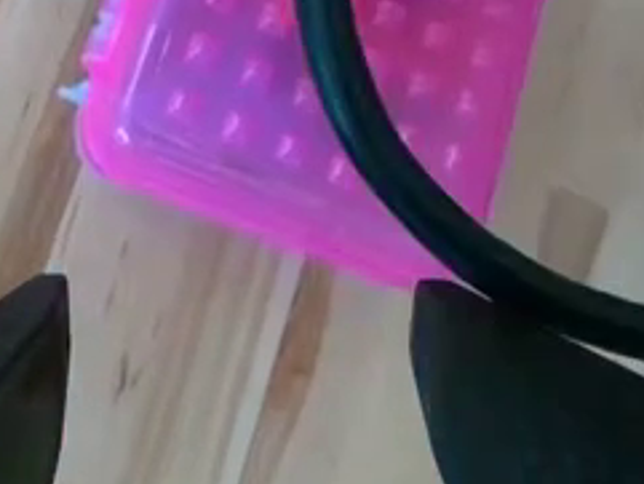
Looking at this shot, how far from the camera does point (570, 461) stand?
3.09 inches

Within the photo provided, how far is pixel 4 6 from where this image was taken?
27.8cm

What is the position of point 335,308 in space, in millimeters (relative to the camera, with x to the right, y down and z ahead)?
(3, 24, 332)

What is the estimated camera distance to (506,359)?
88 millimetres

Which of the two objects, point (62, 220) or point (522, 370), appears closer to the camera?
point (522, 370)

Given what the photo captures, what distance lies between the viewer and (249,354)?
1.037 ft

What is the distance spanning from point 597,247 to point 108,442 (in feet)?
0.72

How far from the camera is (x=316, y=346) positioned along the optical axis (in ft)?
1.08

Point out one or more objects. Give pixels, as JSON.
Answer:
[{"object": "black cable", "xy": [388, 137]}]

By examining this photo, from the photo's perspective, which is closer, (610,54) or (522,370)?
(522,370)

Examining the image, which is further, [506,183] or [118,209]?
[506,183]

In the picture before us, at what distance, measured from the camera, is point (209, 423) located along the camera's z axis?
12.12 inches

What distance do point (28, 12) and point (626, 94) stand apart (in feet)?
0.85

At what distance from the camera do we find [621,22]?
400mm

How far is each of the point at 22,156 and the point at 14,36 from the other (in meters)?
0.04

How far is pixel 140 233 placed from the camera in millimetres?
299

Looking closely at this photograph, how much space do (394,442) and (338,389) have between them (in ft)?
0.10

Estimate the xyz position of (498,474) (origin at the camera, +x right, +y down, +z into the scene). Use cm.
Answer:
(1.7, 2.2, 9.0)
